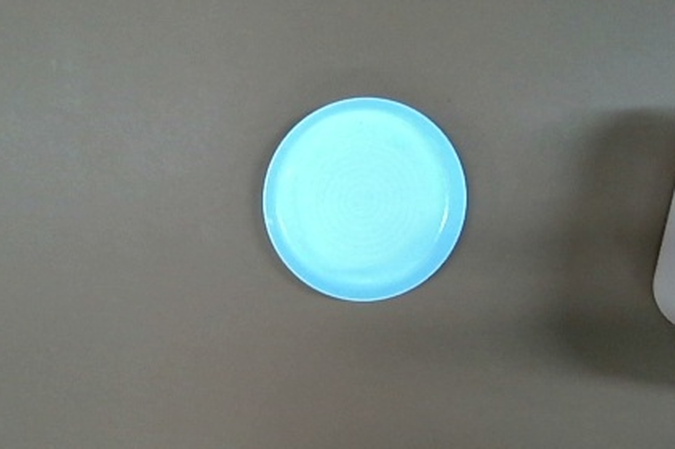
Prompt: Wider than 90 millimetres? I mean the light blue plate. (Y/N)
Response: Y

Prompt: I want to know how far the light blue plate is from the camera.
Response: 583 millimetres

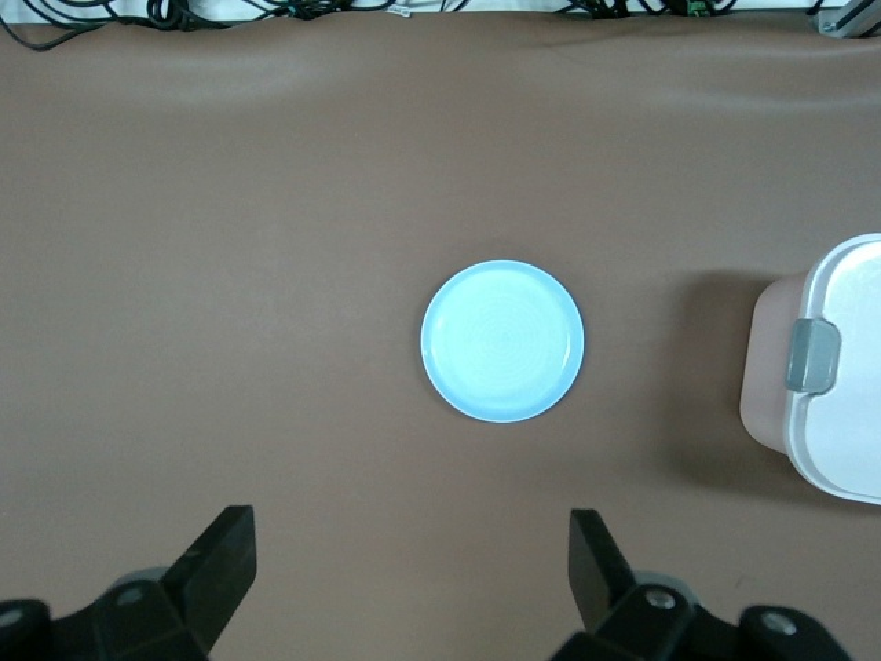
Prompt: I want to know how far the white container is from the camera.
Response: 464 millimetres

